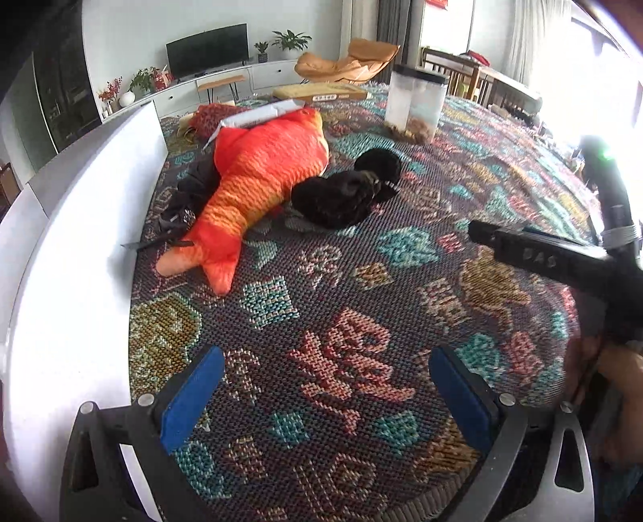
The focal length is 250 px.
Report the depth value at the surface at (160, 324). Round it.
Somewhere near 6 inches.

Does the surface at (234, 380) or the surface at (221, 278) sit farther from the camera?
The surface at (221, 278) is deeper.

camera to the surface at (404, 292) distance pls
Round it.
Around 7 inches.

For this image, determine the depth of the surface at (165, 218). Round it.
6 inches from the camera.

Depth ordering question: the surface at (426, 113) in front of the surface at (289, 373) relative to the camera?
No

